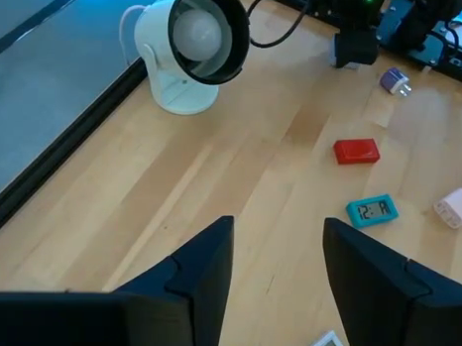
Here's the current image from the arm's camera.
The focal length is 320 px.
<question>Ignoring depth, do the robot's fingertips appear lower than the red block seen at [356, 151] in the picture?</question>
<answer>yes</answer>
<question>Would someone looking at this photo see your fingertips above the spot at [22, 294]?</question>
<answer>yes</answer>
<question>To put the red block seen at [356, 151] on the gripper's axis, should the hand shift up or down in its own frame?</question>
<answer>down</answer>
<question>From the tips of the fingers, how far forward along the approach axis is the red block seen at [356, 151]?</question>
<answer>367 mm</answer>
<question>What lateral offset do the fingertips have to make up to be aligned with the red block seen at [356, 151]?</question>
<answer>151 mm to the right</answer>
